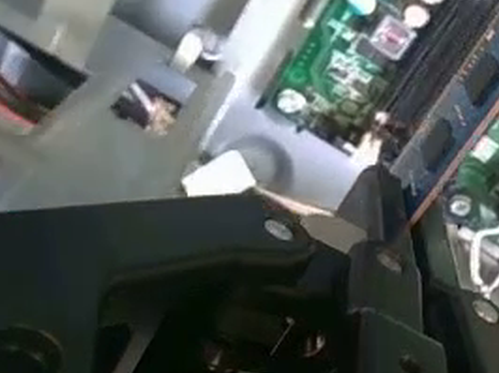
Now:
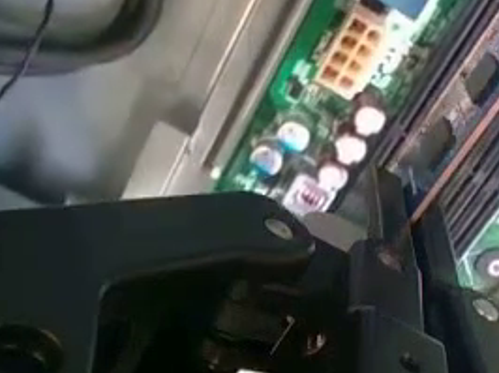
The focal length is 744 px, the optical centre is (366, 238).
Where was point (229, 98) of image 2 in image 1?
out of view
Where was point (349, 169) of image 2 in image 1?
[431, 10]
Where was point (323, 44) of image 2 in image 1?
out of view
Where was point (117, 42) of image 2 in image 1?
out of view
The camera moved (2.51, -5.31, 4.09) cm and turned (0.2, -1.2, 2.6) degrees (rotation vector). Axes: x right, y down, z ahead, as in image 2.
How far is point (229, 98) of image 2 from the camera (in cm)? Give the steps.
In image 1: out of view, so can't triangulate
Estimated depth ≈ 19.9 cm
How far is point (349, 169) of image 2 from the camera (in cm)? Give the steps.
In image 1: (431, 10)
Lens distortion: small
Without the rotation = (431, 10) rotated by (-0.2, 1.2, -2.6) degrees = (436, 9)
Parallax in y = 9 - 169 = -160 px
Pixels from centre = 9 - 238 = -229 px
Depth = (focal length × move down - pixels from centre × move ahead) / parallax = (744 × (-5.31) - (-229) × 4.09) / (-160) = (-3950.64 - (-936.61)) / (-160) = -3014.03 / (-160) = 18.8 cm
